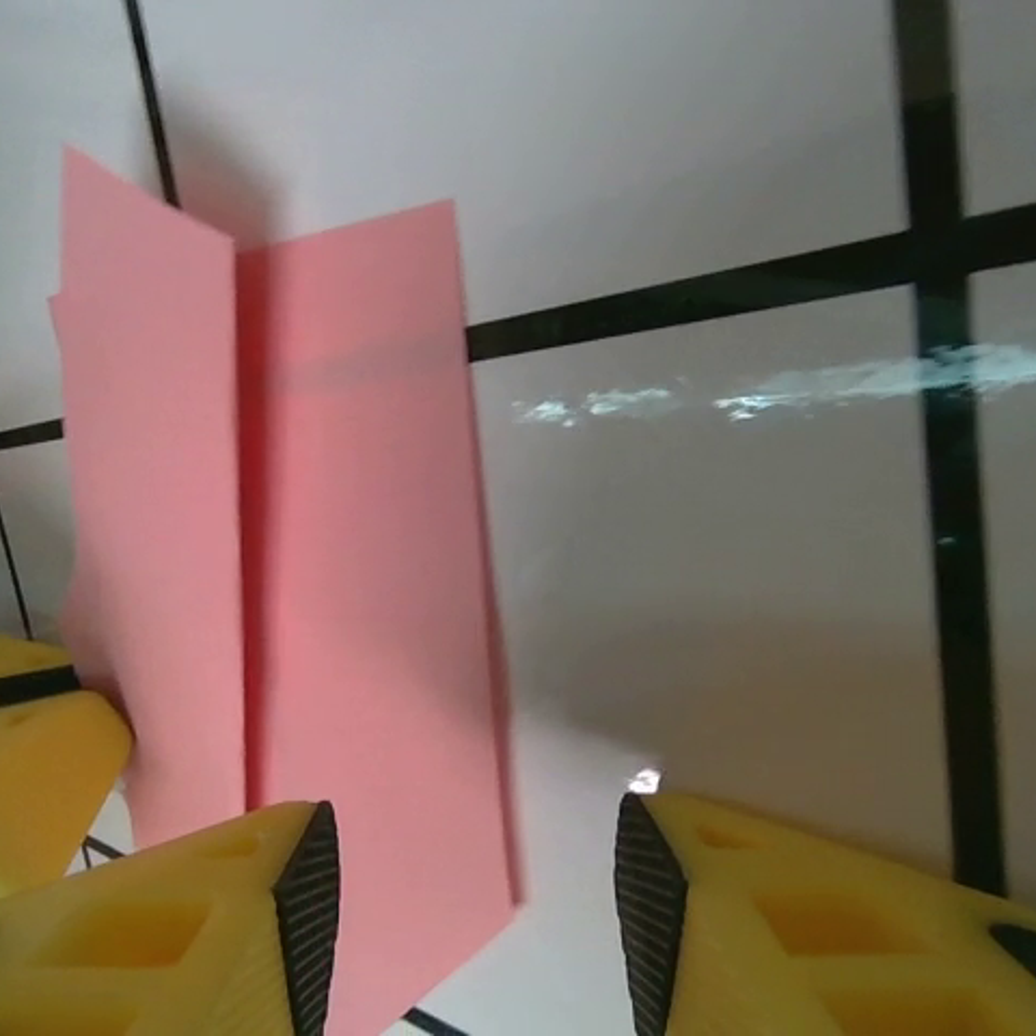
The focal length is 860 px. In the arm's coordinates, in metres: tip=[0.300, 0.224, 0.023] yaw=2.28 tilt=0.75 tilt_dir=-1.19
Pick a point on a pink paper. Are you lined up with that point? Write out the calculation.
Pink paper: at (145, 303)
Going straight down, the gripper lands at: (553, 789)
Gap right in the picture ≈ -0.070 m
Gap up in the picture ≈ 0.059 m
Picture right, in the arm's axes = (cos(yaw), sin(yaw)) = (cos(2.28), sin(2.28)) = (-0.651, 0.759)
Picture up, in the arm's axes = (-sin(yaw), cos(yaw)) = (-0.759, -0.651)
Move = gap right × picture right + gap up × picture up = -0.070 × (-0.651, 0.759) + 0.059 × (-0.759, -0.651) = (0.001, -0.092) m
Goal = tip + move = (0.300, 0.224) + (0.001, -0.092) = (0.301, 0.132) m
Distance to move = √(0.001² + (-0.092)²) = 0.092 m
Lined up (within 0.02 m)? 0.092 ≥ 0.02, so no
